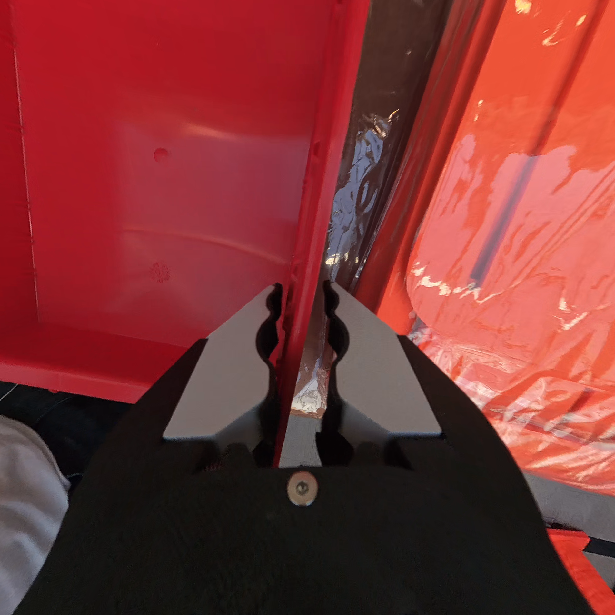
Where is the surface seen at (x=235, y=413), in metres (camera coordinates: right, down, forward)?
(-0.019, 0.028, 0.068)

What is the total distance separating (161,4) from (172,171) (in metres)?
0.086

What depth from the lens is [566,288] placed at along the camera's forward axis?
0.392 feet

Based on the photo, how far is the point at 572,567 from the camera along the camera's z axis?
1243 mm

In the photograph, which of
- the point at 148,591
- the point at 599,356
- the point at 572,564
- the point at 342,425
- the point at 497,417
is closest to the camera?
the point at 148,591

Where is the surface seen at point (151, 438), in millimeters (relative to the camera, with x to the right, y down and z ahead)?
(-38, 32, 63)

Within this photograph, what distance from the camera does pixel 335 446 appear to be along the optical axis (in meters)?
0.149

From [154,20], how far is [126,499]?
23.2 cm

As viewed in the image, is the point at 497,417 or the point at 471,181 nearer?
the point at 471,181

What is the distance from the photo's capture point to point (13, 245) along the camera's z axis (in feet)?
0.565

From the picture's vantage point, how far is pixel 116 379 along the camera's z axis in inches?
6.11

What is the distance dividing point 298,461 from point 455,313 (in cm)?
128.7

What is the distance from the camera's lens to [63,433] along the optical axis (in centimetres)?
31.9

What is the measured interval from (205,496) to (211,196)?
0.171m

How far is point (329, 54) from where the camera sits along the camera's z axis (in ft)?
0.381

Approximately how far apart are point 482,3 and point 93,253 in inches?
9.85

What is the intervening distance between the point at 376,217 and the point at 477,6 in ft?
0.315

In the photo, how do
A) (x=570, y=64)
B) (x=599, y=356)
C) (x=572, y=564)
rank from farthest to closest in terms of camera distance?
(x=572, y=564), (x=599, y=356), (x=570, y=64)

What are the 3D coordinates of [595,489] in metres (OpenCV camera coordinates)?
(0.196, 0.124, 0.177)

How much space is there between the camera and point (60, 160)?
0.553 ft

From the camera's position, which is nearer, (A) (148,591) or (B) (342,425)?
(A) (148,591)

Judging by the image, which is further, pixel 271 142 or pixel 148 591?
pixel 271 142

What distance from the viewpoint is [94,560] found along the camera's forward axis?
42 millimetres
